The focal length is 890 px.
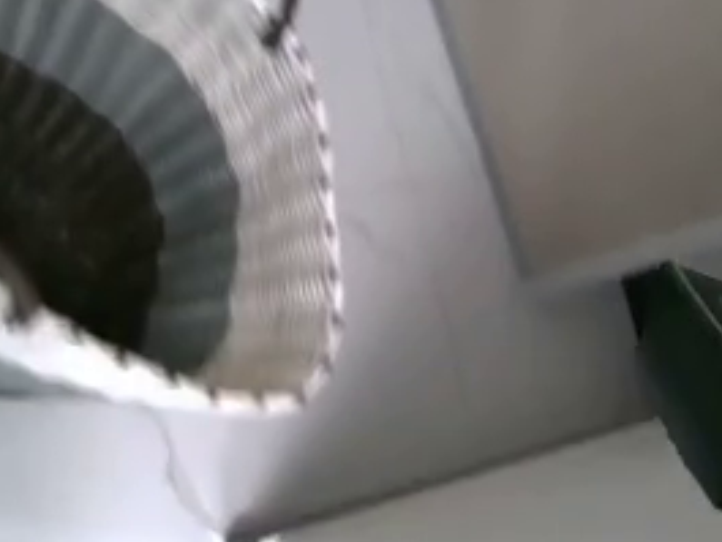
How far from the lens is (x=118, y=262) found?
35.45 inches

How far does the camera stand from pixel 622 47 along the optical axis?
119.4cm

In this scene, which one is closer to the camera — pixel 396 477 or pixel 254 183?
pixel 254 183

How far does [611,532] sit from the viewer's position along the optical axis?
2.258ft

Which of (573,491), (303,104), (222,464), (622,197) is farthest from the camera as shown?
(622,197)

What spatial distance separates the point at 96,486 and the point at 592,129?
2.613 feet

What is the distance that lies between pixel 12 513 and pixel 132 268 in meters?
0.293

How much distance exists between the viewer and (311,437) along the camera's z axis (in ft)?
3.635

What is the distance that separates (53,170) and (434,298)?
0.580 metres

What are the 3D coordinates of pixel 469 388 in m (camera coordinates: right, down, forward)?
(0.151, 0.167, 1.276)

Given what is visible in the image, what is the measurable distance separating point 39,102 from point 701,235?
2.658 ft

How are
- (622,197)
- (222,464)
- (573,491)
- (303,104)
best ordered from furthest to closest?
(622,197), (222,464), (573,491), (303,104)

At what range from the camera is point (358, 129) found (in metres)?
1.261

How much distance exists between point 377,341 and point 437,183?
267 mm

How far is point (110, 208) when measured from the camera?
0.908 m

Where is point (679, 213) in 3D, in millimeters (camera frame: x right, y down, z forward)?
(398, -71, 1178)

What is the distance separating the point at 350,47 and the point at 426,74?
134mm

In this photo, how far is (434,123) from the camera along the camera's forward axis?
1339 mm

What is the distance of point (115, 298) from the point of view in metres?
0.889

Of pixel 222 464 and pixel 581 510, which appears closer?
pixel 581 510

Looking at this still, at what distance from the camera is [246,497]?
1040 millimetres

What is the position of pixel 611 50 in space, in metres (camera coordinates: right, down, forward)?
(0.320, -0.286, 1.207)
